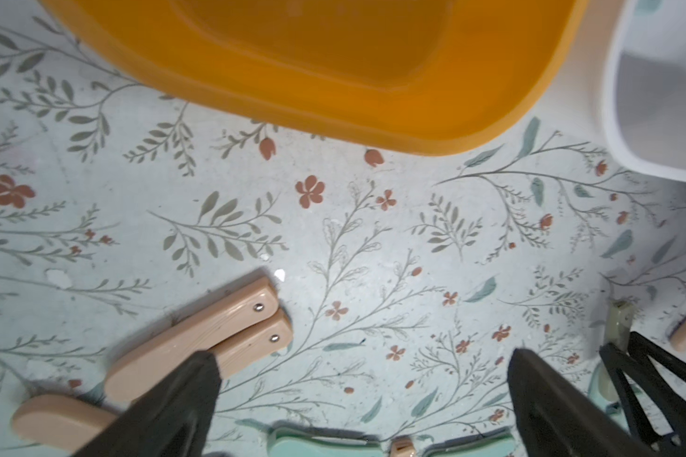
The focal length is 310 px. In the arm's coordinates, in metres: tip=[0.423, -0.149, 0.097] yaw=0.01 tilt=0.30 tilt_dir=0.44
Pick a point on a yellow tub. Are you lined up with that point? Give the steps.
Yellow tub: pixel (388, 31)
Where the gripper would land: (327, 225)
Error right in the picture ≈ 0.035 m
Error up in the picture ≈ 0.096 m
Picture right, in the arm's axes = (cos(yaw), sin(yaw)) = (cos(0.01), sin(0.01)) = (1.000, 0.010)
Picture up, in the arm's axes = (-sin(yaw), cos(yaw)) = (-0.010, 1.000)
Move = error right * picture right + error up * picture up = 0.035 * (1.000, 0.010) + 0.096 * (-0.010, 1.000) = (0.034, 0.096) m
Target = tip + move = (0.423, -0.149) + (0.034, 0.096) = (0.457, -0.053) m
Length of the move = sqrt(0.034^2 + 0.096^2) = 0.102 m
Lined up (within 0.02 m)? 0.102 >= 0.02, so no
